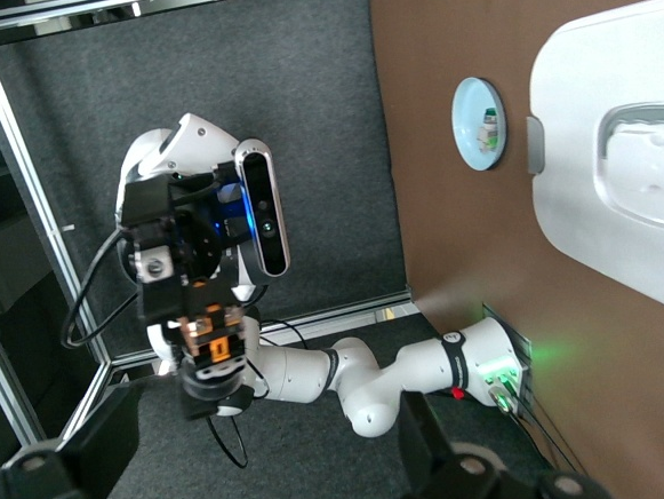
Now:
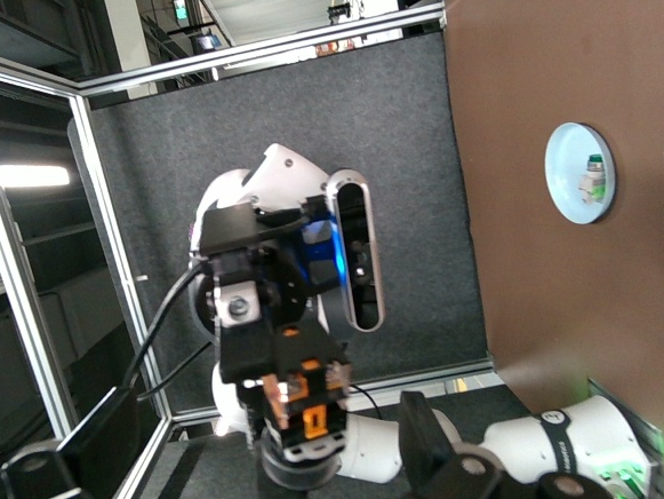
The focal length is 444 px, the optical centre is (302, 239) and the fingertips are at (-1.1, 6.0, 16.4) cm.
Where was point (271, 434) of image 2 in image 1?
[189, 362]
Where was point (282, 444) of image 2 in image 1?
[196, 368]
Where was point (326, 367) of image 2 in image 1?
[225, 309]
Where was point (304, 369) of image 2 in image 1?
[208, 311]
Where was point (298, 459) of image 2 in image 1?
[207, 377]
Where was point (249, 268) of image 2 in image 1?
[163, 235]
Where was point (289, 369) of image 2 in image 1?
[197, 312]
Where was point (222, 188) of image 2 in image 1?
[143, 150]
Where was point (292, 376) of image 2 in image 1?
[199, 317]
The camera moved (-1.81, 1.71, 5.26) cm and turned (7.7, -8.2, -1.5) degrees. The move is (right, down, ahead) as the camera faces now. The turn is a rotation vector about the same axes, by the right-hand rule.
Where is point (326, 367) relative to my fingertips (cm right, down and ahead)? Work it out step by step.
Match in image 1: (225, 309)
Lens distortion: small
Without the rotation = (225, 309) rotated by (-7.7, 8.2, 1.5) degrees = (285, 369)
Shift in x = 285 − 326 = -41 px
Pixels from centre = 285 − 302 = -17 px
Depth = (focal length × move right − pixels from centre × move ahead) ÷ shift = (444 × (-1.81) − (-17) × 5.26) ÷ (-41) = (-803.64 − (-89.42)) ÷ (-41) = -714.22 ÷ (-41) = 17.4 cm
Right of the camera = (x − centre x) × depth ÷ focal length = (326 − 302) × 17.4 ÷ 444 = 0.9 cm
Down from the camera = (y − centre y) × depth ÷ focal length = (367 − 239) × 17.4 ÷ 444 = 5.0 cm
From the fingertips = (right, down, depth) − fingertips = (0.9, 5.0, 17.4) − (-1.1, 6.0, 16.4) = (2.0, -1.0, 1.0) cm
Between the fingers? maybe
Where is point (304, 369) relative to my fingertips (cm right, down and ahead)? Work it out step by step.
Match in image 1: (208, 311)
Lens distortion: small
Without the rotation = (208, 311) rotated by (-7.7, 8.2, 1.5) degrees = (268, 370)
Shift in x = 268 − 304 = -36 px
Pixels from centre = 268 − 302 = -34 px
Depth = (focal length × move right − pixels from centre × move ahead) ÷ shift = (444 × (-1.81) − (-34) × 5.26) ÷ (-36) = (-803.64 − (-178.84)) ÷ (-36) = -624.8 ÷ (-36) = 17.4 cm
Right of the camera = (x − centre x) × depth ÷ focal length = (304 − 302) × 17.4 ÷ 444 = 0.1 cm
Down from the camera = (y − centre y) × depth ÷ focal length = (369 − 239) × 17.4 ÷ 444 = 5.1 cm
From the fingertips = (right, down, depth) − fingertips = (0.1, 5.1, 17.4) − (-1.1, 6.0, 16.4) = (1.2, -0.9, 1.0) cm
Between the fingers? maybe
